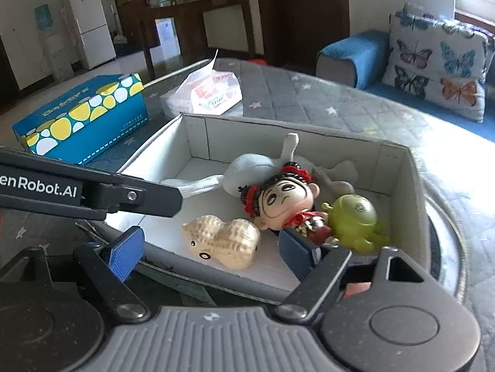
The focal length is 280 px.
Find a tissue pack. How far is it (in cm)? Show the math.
Location: (211, 93)
Opposite edges: (172, 115), (235, 75)
Apparent size = √((235 − 172)² + (115 − 75)²) = 75 px
True size ≈ 13.4 cm
Depth = focal length × true size ÷ apparent size = 280 × 13.4 ÷ 75 = 50.0 cm
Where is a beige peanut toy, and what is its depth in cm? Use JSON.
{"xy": [224, 239], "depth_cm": 22.2}
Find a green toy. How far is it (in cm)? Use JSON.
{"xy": [354, 217], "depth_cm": 21.1}
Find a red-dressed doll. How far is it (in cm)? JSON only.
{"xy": [282, 200], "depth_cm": 23.3}
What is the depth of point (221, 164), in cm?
36.4
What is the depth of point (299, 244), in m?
0.108
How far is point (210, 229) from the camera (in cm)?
23.5
